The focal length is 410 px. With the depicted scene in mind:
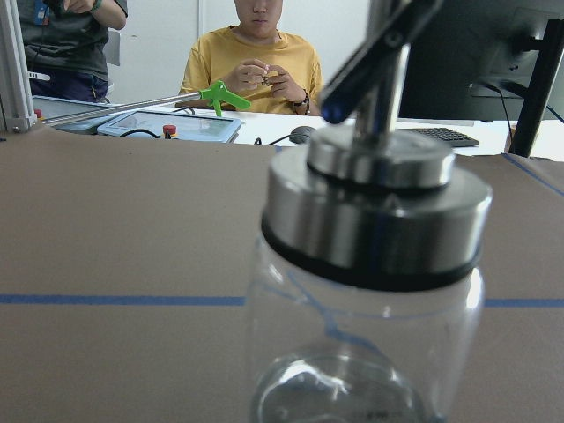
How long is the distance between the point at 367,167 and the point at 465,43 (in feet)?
2.139

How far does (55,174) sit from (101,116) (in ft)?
1.694

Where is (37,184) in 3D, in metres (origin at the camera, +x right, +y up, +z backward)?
(-0.275, 0.029, -0.456)

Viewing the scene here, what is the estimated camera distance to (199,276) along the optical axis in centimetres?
33.0

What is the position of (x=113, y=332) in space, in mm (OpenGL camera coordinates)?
(-111, -80, -266)

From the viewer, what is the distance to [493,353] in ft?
0.918

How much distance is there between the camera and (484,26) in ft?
2.421

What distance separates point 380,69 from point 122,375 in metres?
0.222

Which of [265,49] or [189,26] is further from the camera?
[189,26]

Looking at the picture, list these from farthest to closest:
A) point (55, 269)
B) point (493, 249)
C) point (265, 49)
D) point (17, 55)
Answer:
point (265, 49) > point (17, 55) > point (493, 249) > point (55, 269)

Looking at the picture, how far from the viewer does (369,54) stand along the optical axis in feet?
0.668

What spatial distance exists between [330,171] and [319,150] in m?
0.016

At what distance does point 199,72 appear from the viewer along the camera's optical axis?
1439mm

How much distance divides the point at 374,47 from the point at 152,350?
0.714ft

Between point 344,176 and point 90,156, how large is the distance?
1.416 ft

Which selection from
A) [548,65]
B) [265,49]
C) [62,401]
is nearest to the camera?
[62,401]

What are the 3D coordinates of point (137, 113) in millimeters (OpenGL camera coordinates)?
(-376, 250, -1049)

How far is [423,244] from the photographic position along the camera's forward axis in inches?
9.34

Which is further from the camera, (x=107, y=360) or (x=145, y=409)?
(x=107, y=360)

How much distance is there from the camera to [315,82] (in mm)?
1568

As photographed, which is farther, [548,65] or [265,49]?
[265,49]

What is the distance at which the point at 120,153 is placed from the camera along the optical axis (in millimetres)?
568

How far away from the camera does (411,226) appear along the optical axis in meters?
0.230
